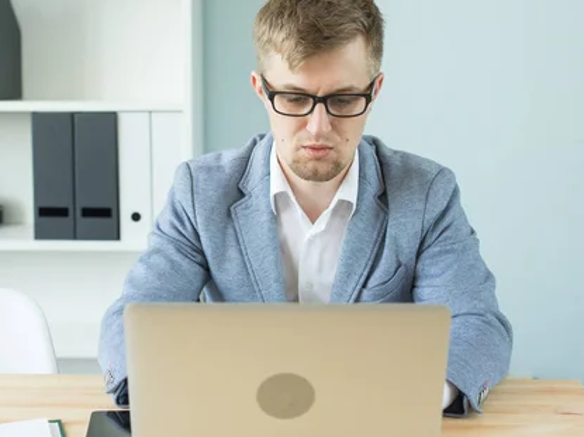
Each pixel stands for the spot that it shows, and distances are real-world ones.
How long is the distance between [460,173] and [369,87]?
52.8 inches

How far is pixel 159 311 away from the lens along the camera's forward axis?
1.13 meters

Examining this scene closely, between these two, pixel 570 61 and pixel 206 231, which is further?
pixel 570 61

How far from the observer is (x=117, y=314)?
1575 mm

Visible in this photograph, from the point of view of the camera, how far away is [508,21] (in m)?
2.89

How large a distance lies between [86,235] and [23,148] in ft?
1.29

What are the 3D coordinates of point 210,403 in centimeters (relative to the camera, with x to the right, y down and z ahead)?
(-9, 21, 114)

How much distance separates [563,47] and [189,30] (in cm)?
106

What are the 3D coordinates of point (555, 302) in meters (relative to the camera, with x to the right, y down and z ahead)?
(0.77, 0.25, 3.02)

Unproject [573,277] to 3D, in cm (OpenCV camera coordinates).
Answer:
(82, 17, 300)

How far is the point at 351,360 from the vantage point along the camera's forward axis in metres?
1.14

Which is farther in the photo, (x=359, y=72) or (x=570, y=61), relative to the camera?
(x=570, y=61)

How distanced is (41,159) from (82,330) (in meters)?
0.53

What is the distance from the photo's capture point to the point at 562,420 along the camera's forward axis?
1439 mm

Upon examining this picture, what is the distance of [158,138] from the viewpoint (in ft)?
8.73

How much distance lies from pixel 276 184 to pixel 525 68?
4.45 feet

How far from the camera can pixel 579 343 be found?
3033 millimetres

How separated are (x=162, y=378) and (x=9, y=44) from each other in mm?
1802

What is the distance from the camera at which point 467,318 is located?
63.3 inches

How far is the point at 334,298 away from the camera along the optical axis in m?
1.75

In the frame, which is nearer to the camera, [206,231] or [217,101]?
[206,231]
